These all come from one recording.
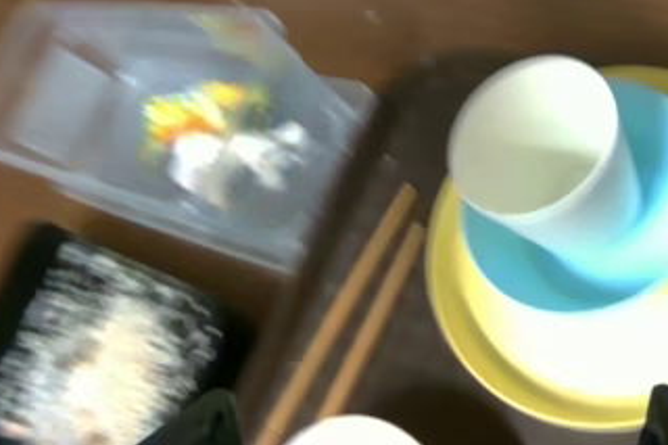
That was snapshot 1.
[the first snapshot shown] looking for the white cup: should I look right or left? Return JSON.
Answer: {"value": "right"}
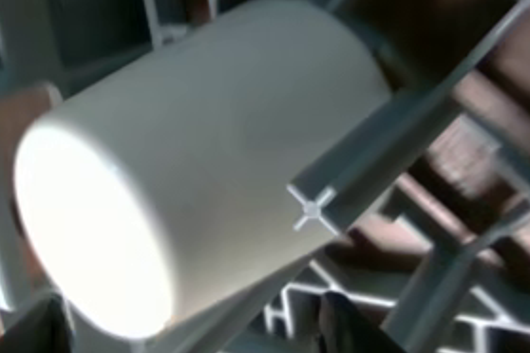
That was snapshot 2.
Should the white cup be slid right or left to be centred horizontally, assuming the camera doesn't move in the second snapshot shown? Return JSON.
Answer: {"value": "right"}
